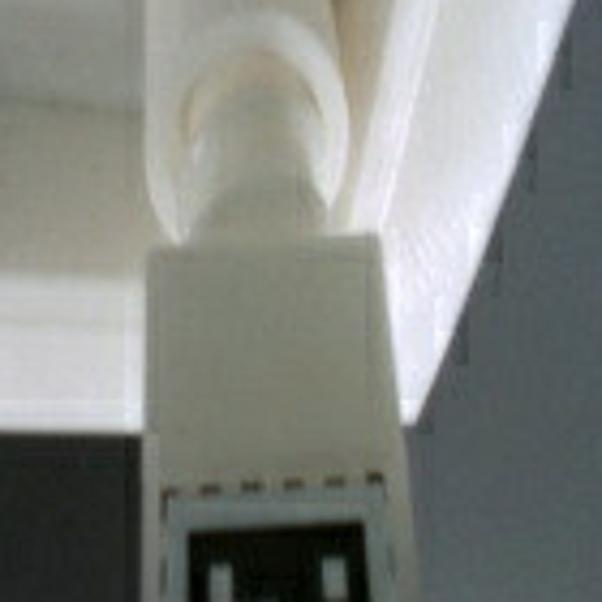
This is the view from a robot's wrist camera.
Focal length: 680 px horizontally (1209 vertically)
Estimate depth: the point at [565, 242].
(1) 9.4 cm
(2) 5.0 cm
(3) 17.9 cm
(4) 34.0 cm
(3)
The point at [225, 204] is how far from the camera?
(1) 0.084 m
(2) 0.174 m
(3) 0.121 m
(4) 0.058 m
(1)
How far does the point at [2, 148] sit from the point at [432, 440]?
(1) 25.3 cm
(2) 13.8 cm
(2)
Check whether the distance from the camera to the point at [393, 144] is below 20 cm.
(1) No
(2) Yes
(2)
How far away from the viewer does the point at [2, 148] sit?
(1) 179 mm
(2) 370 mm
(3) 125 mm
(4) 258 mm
(3)
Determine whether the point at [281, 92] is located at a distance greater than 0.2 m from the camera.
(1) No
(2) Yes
(1)
